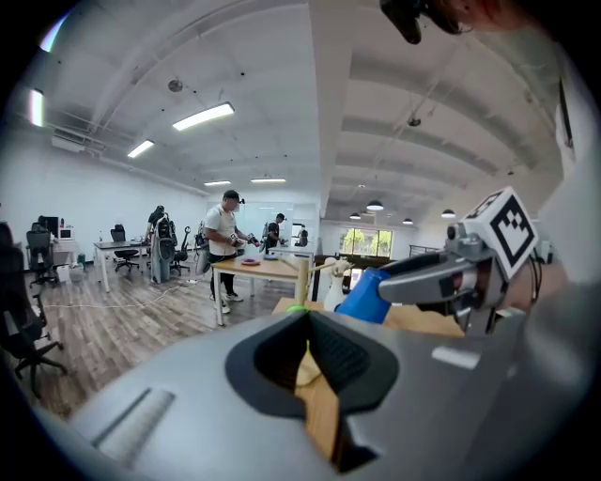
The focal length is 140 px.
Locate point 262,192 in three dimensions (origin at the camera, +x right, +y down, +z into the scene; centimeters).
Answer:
(-168.8, -193.6, 544.8)

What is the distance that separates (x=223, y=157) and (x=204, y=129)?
1.570m

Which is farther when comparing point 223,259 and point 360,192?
point 360,192

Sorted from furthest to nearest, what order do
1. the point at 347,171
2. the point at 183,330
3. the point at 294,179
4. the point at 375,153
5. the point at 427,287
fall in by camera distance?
the point at 294,179 > the point at 347,171 > the point at 375,153 > the point at 183,330 > the point at 427,287

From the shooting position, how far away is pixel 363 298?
0.149 meters

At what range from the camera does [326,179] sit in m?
2.471

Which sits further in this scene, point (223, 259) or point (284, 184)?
point (284, 184)

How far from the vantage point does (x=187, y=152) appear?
11.170 ft

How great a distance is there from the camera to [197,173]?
15.196 feet

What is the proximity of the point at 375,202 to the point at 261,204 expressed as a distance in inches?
163.22

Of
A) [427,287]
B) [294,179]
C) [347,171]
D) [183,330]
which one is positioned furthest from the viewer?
[294,179]

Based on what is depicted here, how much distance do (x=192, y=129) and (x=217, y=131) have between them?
2.206 feet

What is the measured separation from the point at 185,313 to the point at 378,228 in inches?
257.34

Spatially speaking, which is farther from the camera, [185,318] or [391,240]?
[391,240]

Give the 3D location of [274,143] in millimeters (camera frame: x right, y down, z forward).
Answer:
(-852, -2788, 3583)

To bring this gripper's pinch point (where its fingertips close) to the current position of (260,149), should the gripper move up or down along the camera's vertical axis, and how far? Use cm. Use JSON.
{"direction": "up", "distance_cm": 287.8}

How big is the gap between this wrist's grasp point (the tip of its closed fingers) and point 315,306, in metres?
0.716

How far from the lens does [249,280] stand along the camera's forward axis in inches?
118.22

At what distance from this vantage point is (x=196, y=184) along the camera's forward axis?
182.76 inches

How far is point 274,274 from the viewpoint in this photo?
129.2 centimetres

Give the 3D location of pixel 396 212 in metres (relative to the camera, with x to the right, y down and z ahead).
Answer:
(4.080, -1.202, 5.574)

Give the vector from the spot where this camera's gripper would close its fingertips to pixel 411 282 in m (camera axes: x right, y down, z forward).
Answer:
(0.094, -0.013, 0.003)

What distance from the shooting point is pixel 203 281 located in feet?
8.362

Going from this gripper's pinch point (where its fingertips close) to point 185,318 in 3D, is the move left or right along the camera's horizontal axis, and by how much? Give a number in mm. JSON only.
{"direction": "left", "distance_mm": 1512}

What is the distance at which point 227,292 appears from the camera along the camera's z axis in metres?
2.004

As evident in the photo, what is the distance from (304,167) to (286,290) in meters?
4.329

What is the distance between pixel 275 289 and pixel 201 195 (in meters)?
5.406
